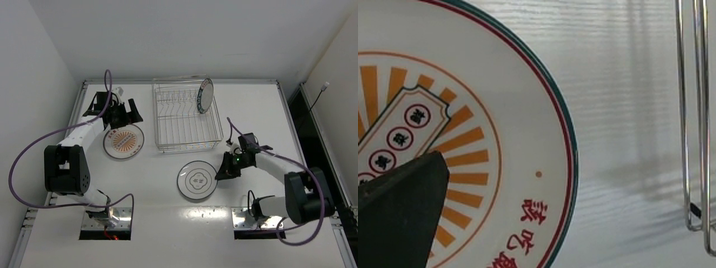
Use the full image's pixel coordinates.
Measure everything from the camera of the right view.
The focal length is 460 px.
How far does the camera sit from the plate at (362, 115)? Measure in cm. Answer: Around 23 cm.
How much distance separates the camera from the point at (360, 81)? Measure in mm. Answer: Around 229 mm.
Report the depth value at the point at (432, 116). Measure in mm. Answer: Around 245 mm.
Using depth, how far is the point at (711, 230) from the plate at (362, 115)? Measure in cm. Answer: Around 25 cm.
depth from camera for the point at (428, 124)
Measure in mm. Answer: Around 245 mm.
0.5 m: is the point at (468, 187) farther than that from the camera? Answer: No.
